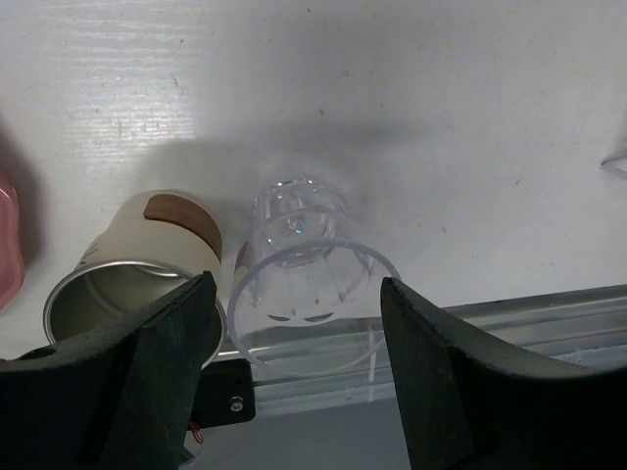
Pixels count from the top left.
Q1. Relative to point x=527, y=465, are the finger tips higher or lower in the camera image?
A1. The finger tips are higher in the camera image.

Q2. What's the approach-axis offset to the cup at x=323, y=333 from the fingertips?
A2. The cup at x=323, y=333 is 0.055 metres ahead.

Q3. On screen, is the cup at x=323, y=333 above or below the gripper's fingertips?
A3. In the picture, the cup at x=323, y=333 is below the gripper's fingertips.

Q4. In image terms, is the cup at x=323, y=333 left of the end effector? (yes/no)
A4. No

